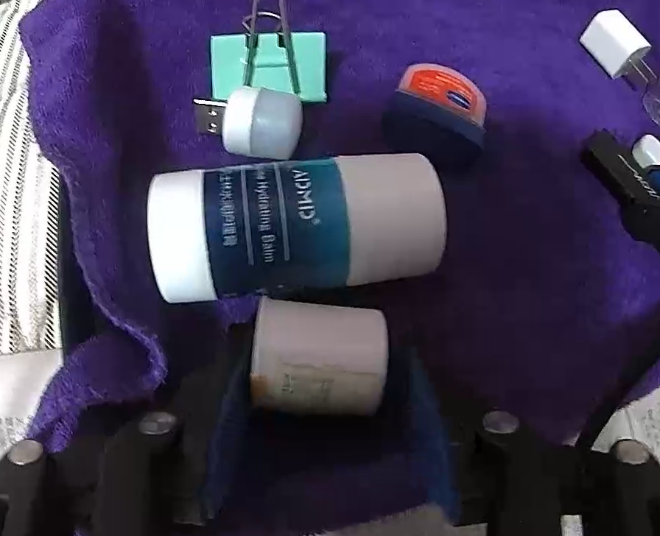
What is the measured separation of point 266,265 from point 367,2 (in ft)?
0.474

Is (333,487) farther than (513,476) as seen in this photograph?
Yes

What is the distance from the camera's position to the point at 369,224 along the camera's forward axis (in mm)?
109

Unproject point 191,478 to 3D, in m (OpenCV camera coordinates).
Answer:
(-0.023, 0.037, 0.069)

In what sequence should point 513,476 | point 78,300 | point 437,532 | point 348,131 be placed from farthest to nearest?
point 348,131, point 437,532, point 78,300, point 513,476

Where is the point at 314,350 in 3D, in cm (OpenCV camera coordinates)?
(-0.3, 1.9, 10.4)

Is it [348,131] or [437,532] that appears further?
[348,131]

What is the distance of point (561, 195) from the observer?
16.1 centimetres

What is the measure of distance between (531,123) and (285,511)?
0.172 meters

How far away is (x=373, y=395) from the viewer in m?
0.105

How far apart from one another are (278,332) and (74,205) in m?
0.061

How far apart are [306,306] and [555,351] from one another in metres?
0.088

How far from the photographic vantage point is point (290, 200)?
0.107 meters

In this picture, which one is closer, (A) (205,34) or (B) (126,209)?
(B) (126,209)

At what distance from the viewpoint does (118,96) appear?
130mm

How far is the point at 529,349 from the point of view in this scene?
0.138 meters

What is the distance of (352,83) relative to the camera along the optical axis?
166 mm

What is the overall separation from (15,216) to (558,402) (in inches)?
7.90

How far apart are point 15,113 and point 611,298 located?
254 mm

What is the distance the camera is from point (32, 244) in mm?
135

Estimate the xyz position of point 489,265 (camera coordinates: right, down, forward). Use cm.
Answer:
(5.4, 0.0, 14.7)

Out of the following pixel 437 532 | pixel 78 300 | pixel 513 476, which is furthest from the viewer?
pixel 437 532

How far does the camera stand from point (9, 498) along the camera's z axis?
0.179ft
